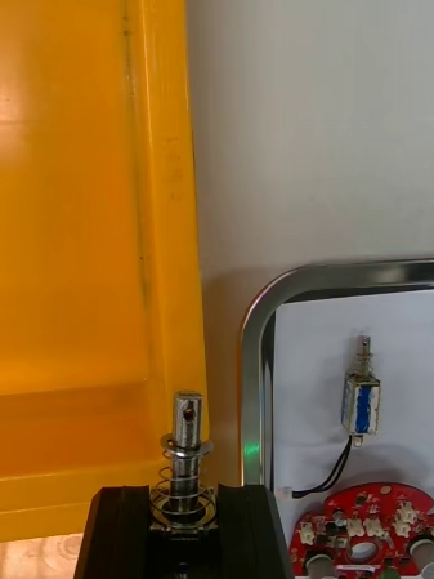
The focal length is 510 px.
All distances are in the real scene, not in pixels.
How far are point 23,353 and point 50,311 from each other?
0.087 feet

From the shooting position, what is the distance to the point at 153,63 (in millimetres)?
169

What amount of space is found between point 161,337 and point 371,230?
135 millimetres

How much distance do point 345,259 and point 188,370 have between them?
0.379ft

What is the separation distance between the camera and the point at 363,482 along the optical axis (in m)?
0.305

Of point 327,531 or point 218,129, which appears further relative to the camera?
point 327,531

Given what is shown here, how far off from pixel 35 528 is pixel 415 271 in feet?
0.673

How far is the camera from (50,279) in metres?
0.247

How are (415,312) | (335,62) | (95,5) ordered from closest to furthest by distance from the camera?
(95,5), (335,62), (415,312)

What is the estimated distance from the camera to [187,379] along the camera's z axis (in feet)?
0.662

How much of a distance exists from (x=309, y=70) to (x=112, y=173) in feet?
0.355

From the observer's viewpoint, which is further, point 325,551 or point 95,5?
point 325,551

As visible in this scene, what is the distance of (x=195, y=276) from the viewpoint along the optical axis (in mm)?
191

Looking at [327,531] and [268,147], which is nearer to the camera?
[268,147]

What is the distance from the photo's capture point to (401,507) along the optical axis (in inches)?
11.66

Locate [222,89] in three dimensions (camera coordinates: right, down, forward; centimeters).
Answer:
(0.2, -9.6, 23.9)

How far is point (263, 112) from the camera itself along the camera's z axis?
9.65 inches

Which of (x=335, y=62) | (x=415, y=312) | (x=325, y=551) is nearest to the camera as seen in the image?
(x=335, y=62)

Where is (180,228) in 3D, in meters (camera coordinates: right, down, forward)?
(-0.013, -0.022, 0.186)

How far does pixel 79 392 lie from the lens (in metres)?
0.262

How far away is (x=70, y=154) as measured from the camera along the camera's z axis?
23.4cm

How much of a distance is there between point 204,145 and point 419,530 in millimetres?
253

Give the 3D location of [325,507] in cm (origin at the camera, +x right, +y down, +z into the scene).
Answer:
(6.0, 12.1, 29.1)
